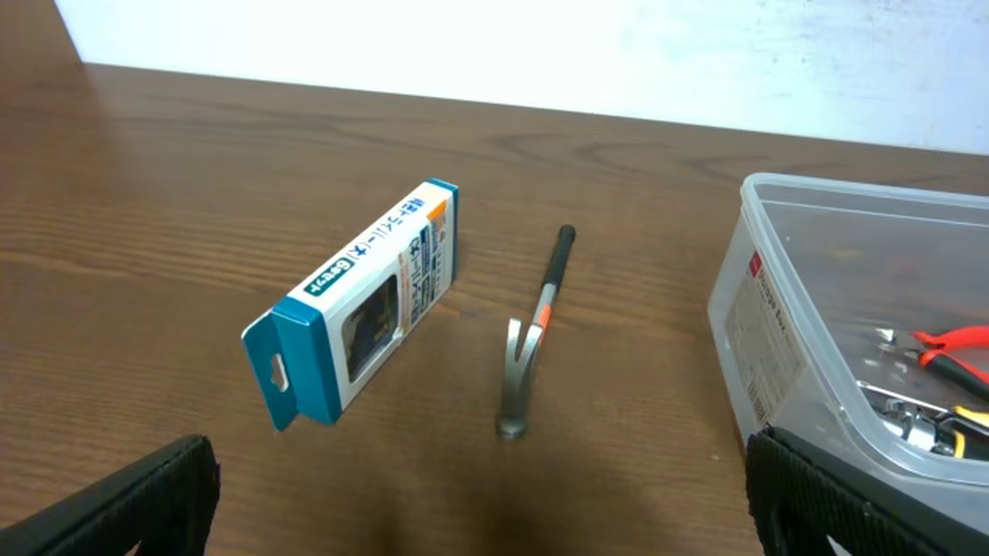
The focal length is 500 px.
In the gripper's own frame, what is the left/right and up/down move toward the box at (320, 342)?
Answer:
left 7.9 cm, then down 5.1 cm
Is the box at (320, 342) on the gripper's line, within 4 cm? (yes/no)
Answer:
no
